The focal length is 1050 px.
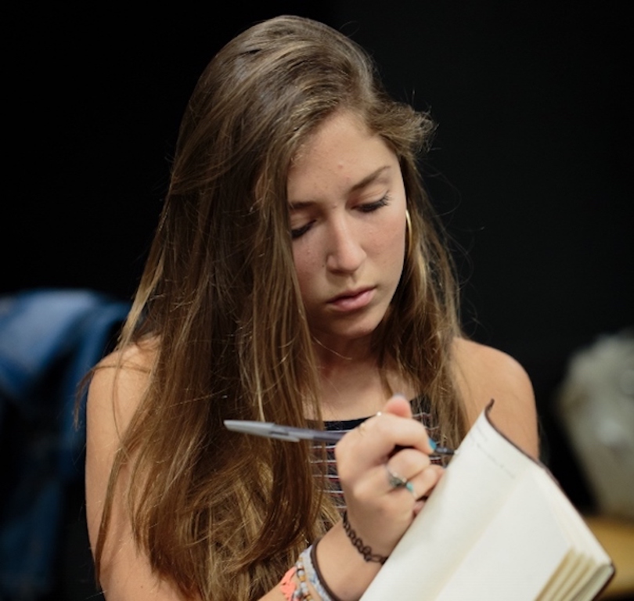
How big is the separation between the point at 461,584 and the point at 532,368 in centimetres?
190

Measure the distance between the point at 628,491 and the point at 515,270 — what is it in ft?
2.08

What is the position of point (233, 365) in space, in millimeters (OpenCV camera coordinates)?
(-103, 80, 1302)

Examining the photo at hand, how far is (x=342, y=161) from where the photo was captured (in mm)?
1222

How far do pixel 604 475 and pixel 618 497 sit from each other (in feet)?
0.21

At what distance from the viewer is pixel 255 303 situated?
1.25m

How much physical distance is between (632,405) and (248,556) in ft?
5.68

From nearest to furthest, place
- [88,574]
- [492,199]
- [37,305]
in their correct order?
[88,574] < [37,305] < [492,199]

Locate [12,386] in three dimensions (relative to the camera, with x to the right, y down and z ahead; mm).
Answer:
(-590, 166, 2035)

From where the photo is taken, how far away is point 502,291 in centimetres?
272

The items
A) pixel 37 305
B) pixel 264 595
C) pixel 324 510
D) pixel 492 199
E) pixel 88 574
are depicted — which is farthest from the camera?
pixel 492 199

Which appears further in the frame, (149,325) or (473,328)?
(473,328)

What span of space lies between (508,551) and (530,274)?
188 centimetres

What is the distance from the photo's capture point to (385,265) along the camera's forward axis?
127cm

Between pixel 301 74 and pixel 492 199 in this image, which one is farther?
pixel 492 199

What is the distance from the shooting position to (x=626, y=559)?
2410 mm

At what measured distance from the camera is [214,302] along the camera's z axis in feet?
4.24

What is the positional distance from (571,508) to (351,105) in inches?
22.4

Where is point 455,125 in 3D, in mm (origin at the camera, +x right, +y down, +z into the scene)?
(338, -426, 2555)

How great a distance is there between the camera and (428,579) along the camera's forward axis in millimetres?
973

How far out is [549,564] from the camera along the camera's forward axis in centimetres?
90

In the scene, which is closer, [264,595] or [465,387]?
[264,595]

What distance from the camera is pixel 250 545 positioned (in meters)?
1.23
